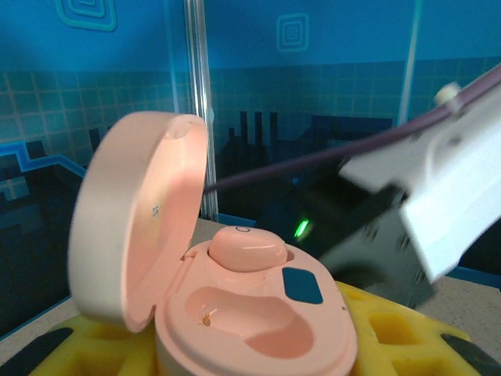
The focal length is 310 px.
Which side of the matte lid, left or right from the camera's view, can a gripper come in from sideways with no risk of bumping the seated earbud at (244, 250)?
Left
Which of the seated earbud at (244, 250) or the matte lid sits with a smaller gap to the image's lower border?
The seated earbud
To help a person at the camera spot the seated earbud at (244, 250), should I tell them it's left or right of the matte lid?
Right
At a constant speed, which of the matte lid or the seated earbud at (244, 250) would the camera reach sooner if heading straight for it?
The matte lid
